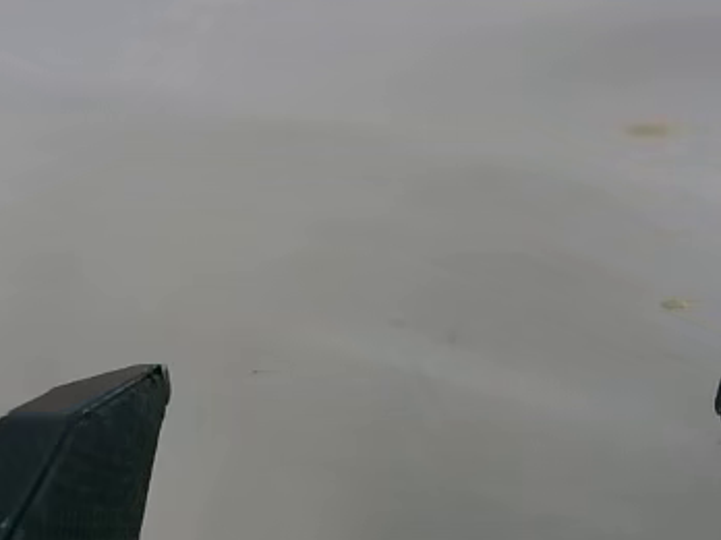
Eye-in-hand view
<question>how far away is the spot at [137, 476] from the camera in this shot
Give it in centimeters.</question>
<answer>Roughly 8.6 cm.</answer>
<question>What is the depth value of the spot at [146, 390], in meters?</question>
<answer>0.093 m.</answer>
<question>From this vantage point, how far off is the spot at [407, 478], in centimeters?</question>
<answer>Its depth is about 12.7 cm.</answer>
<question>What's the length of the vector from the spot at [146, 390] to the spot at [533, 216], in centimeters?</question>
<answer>About 11.3 cm apart.</answer>
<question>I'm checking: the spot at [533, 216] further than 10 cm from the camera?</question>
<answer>Yes.</answer>
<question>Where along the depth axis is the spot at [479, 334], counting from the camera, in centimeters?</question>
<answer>Around 15.4 cm.</answer>
